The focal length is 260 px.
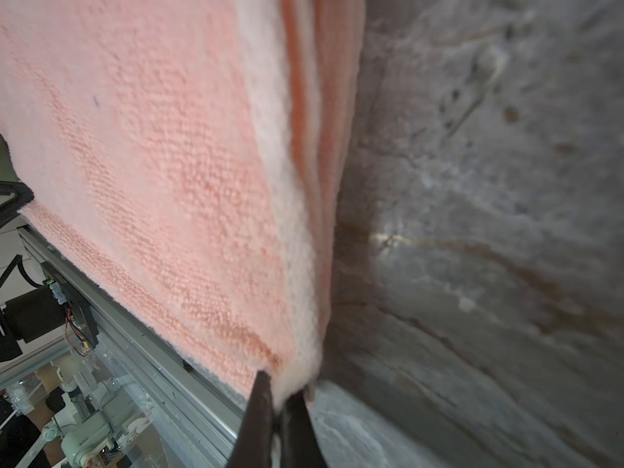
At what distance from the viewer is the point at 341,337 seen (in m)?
0.089

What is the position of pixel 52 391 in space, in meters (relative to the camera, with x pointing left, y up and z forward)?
(0.672, -0.385, 0.592)

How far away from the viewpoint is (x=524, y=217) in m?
0.055

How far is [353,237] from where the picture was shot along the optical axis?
0.244ft

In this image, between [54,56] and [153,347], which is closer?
[54,56]

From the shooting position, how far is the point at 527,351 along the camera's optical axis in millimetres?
63

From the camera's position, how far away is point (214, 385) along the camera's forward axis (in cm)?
18.2

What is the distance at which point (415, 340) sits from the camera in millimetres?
76

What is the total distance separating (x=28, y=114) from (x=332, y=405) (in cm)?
22.7

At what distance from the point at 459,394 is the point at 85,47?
13.8cm

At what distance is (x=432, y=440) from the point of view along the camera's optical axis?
3.31 inches

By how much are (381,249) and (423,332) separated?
23 mm

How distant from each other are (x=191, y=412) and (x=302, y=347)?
0.187 metres

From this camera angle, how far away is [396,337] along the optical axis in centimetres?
7.8

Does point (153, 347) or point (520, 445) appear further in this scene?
point (153, 347)

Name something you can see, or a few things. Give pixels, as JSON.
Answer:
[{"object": "pink towel", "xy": [160, 162]}]

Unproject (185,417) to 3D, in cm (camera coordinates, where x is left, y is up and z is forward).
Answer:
(11.0, -14.9, 21.6)

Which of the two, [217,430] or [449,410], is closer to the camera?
[449,410]
